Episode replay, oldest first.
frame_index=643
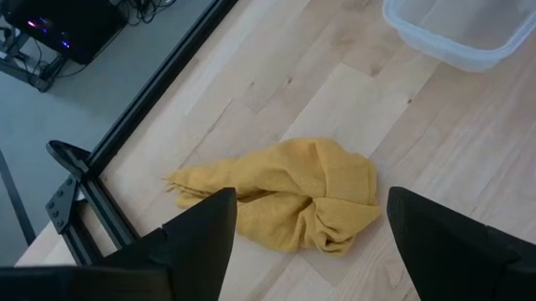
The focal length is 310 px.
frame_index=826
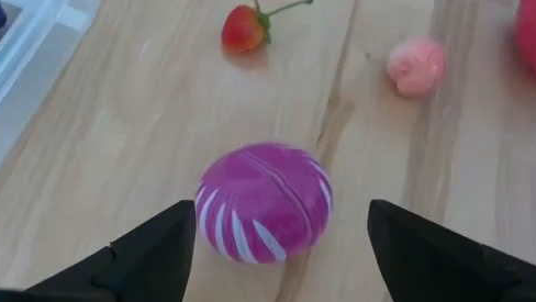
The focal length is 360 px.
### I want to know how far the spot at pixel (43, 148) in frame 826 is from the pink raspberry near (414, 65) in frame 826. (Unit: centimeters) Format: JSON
{"result_cm": 19.1}

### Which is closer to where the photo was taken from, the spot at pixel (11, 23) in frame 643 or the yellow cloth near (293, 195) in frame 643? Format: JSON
{"result": "yellow cloth near (293, 195) in frame 643"}

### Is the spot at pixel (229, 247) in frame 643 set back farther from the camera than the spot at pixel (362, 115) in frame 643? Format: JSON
{"result": false}

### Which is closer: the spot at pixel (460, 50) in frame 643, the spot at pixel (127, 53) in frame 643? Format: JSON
{"result": "spot at pixel (460, 50) in frame 643"}

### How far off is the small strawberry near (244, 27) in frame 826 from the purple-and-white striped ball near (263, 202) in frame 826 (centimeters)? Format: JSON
{"result_cm": 10.4}

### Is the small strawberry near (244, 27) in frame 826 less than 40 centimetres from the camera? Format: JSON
{"result": true}

